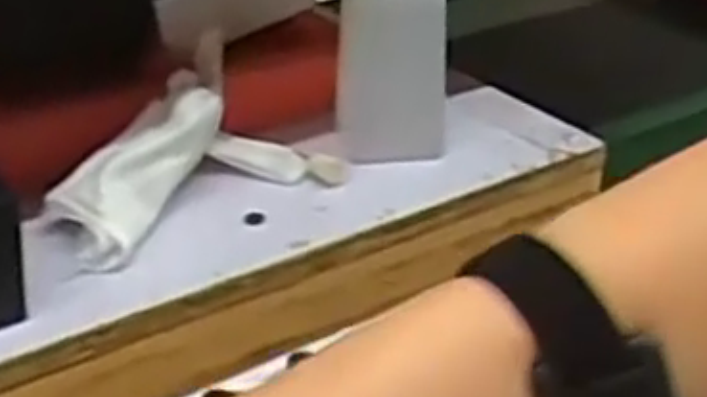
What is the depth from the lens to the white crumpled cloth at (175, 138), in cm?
60.9
